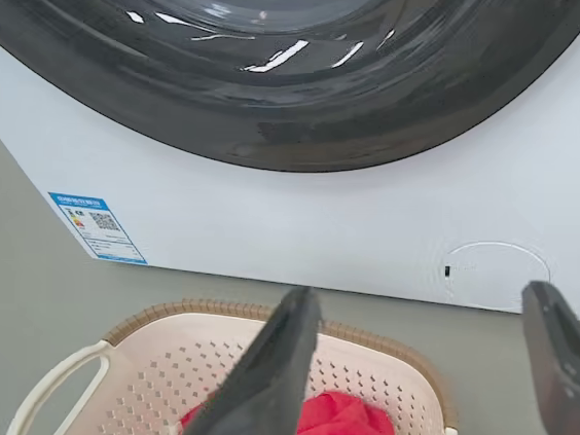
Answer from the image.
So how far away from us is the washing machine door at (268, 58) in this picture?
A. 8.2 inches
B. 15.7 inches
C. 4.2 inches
B. 15.7 inches
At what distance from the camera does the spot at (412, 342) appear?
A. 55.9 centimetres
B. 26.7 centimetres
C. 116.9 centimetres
A. 55.9 centimetres
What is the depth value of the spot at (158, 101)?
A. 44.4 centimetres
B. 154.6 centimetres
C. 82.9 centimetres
A. 44.4 centimetres
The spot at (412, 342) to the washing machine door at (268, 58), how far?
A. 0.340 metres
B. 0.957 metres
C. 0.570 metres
A. 0.340 metres
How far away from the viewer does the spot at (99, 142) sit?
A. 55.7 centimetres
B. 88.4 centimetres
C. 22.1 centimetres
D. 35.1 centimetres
A. 55.7 centimetres
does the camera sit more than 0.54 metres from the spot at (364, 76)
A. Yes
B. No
B. No
